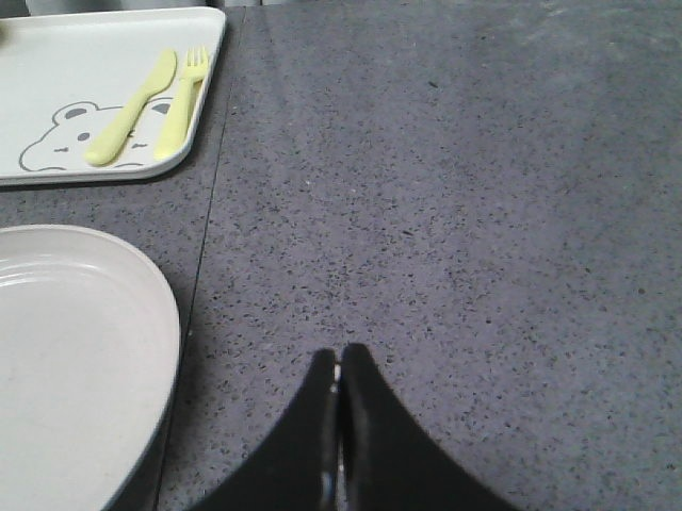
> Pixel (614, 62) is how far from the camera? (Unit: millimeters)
449 mm.
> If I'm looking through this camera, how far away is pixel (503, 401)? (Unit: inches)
9.4 in.
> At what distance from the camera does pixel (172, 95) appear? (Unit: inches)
17.2 in.
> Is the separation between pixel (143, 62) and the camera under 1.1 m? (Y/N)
Y.
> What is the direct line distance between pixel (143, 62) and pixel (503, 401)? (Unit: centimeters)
42.3 cm.
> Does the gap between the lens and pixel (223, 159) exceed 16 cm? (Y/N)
Y.
